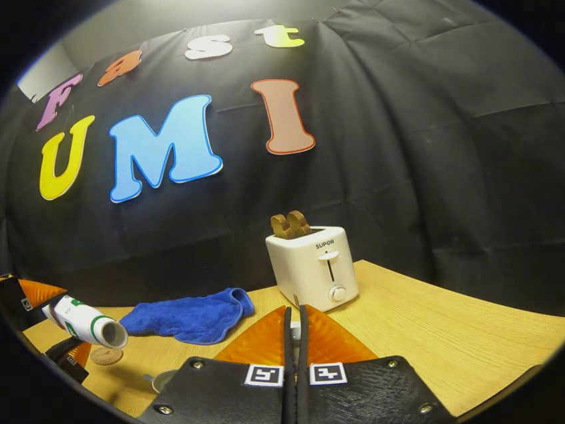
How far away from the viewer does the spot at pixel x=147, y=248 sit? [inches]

19.7

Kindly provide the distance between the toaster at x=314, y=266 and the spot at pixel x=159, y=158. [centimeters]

51.6

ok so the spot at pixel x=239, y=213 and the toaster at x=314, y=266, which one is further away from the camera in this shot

spot at pixel x=239, y=213

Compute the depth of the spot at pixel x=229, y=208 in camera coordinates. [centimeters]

55.5

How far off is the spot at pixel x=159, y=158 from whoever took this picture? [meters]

0.515

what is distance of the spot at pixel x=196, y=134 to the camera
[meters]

0.544

